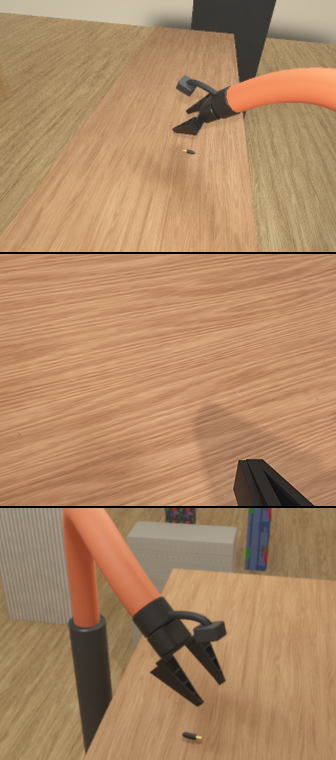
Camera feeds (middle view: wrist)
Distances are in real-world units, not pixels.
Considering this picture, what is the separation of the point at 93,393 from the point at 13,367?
0.055 metres

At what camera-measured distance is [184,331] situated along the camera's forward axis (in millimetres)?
246

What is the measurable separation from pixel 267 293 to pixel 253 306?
0.81 inches

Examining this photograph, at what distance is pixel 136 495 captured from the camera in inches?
7.84

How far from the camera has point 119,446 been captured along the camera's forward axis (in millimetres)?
207

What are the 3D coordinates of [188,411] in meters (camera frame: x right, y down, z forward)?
(0.014, 0.022, 0.225)

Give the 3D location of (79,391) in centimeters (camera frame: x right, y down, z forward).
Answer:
(-6.0, 0.8, 21.4)

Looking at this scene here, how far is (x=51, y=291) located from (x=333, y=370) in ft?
0.756

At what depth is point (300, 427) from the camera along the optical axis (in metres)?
0.239

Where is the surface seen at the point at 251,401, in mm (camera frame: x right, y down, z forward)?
(62, 16, 238)

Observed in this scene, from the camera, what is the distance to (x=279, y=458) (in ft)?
0.745

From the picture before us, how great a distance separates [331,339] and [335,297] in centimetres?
4.6

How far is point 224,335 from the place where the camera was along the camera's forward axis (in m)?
0.253

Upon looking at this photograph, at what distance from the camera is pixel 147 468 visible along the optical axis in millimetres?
206

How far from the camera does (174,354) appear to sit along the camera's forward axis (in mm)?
238

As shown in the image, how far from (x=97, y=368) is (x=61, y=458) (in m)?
0.064

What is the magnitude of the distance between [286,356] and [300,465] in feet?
0.278

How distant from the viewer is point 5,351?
21.3 centimetres
